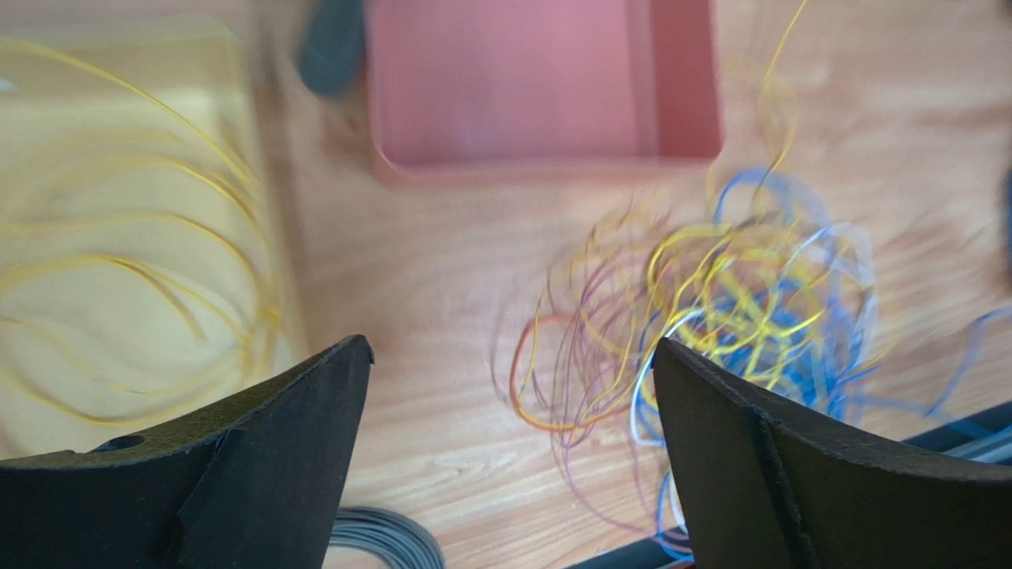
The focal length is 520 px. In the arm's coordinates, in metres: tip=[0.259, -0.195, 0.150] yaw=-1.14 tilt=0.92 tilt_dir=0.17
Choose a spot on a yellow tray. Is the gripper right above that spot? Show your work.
Yellow tray: at (149, 322)
Where the gripper would land: (428, 322)
Gap right in the image ~ -0.134 m
Gap up in the image ~ 0.001 m
Image right, in the arm's axes = (cos(yaw), sin(yaw)) = (cos(-1.14), sin(-1.14)) = (0.418, -0.909)
Image up, in the arm's axes = (-sin(yaw), cos(yaw)) = (0.909, 0.418)
Move = gap right * image right + gap up * image up = -0.134 * (0.418, -0.909) + 0.001 * (0.909, 0.418) = (-0.055, 0.122) m
New position = tip + move = (0.259, -0.195) + (-0.055, 0.122) = (0.204, -0.073) m
Length of the move = sqrt((-0.055)**2 + 0.122**2) = 0.134 m
Lined up (within 0.02 m)? 0.134 >= 0.02, so no
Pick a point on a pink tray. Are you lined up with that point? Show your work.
Pink tray: at (532, 89)
Where the gripper would land: (428, 322)
Gap right in the image ~ 0.058 m
Gap up in the image ~ 0.137 m
Image right, in the arm's axes = (cos(yaw), sin(yaw)) = (cos(-1.14), sin(-1.14)) = (0.418, -0.909)
Image up, in the arm's axes = (-sin(yaw), cos(yaw)) = (0.909, 0.418)
Move = gap right * image right + gap up * image up = 0.058 * (0.418, -0.909) + 0.137 * (0.909, 0.418) = (0.149, 0.005) m
New position = tip + move = (0.259, -0.195) + (0.149, 0.005) = (0.408, -0.190) m
Length of the move = sqrt(0.149**2 + 0.005**2) = 0.149 m
Lined up (within 0.02 m)? 0.149 >= 0.02, so no
